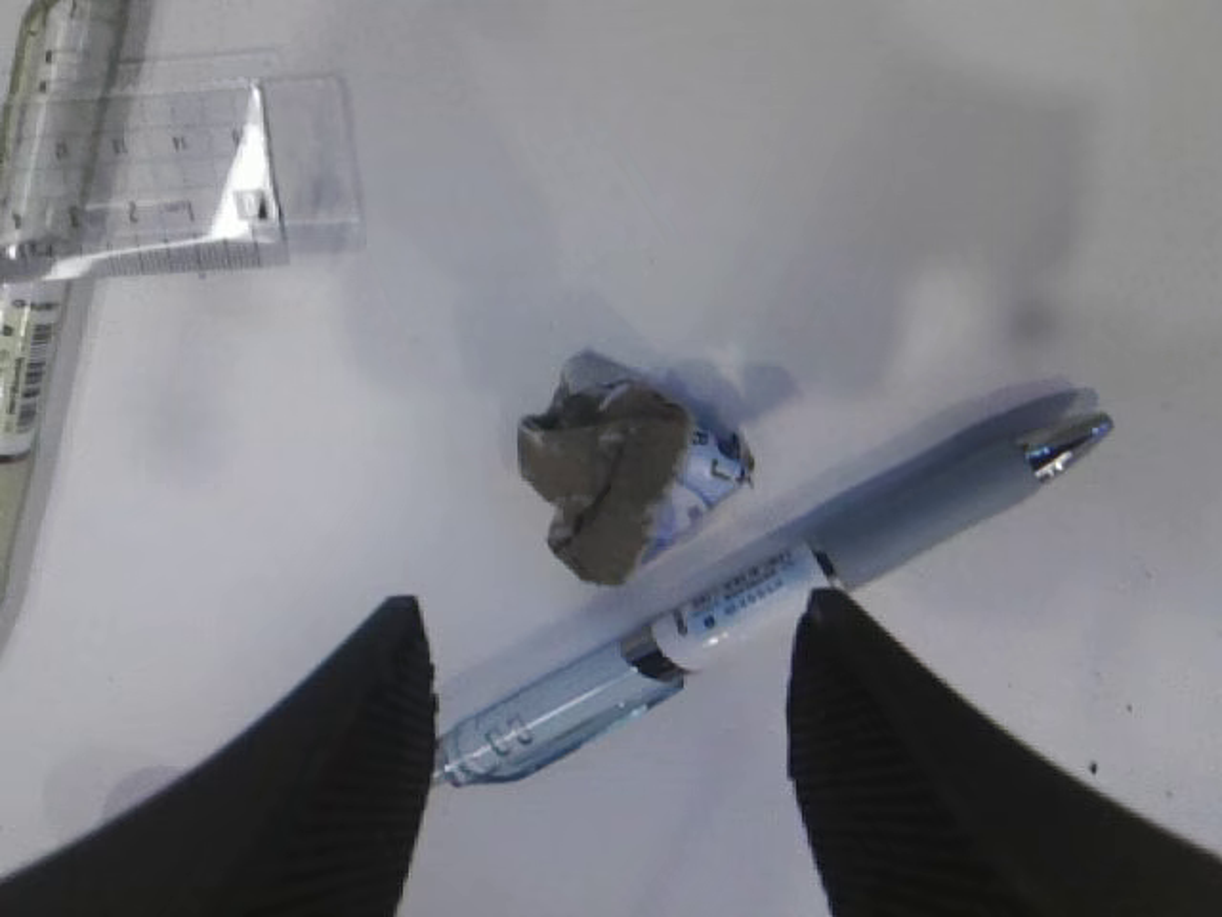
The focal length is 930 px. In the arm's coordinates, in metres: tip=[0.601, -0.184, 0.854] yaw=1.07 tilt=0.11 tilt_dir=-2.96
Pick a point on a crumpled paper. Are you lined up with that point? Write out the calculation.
Crumpled paper: at (615, 476)
Where the gripper would land: (616, 506)
Error right in the image ≈ 0.000 m
Error up in the image ≈ 0.006 m
Image right, in the arm's axes = (cos(yaw), sin(yaw)) = (cos(1.07), sin(1.07)) = (0.480, 0.877)
Image up, in the arm's axes = (-sin(yaw), cos(yaw)) = (-0.877, 0.480)
Move = error right × image right + error up × image up = 0.000 × (0.480, 0.877) + 0.006 × (-0.877, 0.480) = (-0.005, 0.003) m
Target = tip + move = (0.601, -0.184) + (-0.005, 0.003) = (0.596, -0.181) m
Length of the move = √((-0.005)² + 0.003²) = 0.006 m
Lined up (within 0.02 m)? 0.006 < 0.02, so yes
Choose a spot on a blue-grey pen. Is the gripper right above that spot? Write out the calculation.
Blue-grey pen: at (766, 587)
Where the gripper would land: (616, 506)
Error right in the image ≈ 0.028 m
Error up in the image ≈ -0.021 m
Image right, in the arm's axes = (cos(yaw), sin(yaw)) = (cos(1.07), sin(1.07)) = (0.480, 0.877)
Image up, in the arm's axes = (-sin(yaw), cos(yaw)) = (-0.877, 0.480)
Move = error right × image right + error up × image up = 0.028 × (0.480, 0.877) + (-0.021) × (-0.877, 0.480) = (0.032, 0.014) m
Target = tip + move = (0.601, -0.184) + (0.032, 0.014) = (0.633, -0.170) m
Length of the move = √(0.032² + 0.014²) = 0.035 m
Lined up (within 0.02 m)? 0.035 ≥ 0.02, so no
